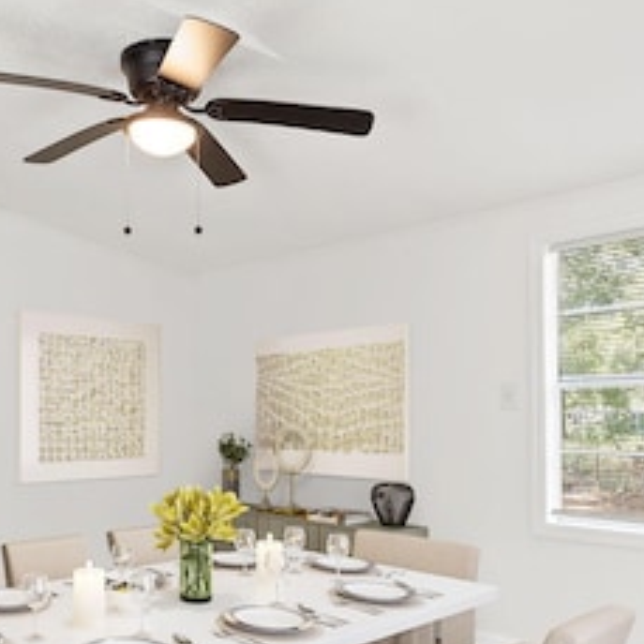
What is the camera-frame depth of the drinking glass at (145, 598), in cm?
257.3
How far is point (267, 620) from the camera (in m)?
2.168
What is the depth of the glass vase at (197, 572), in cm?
242.6
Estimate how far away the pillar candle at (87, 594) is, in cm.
219.3
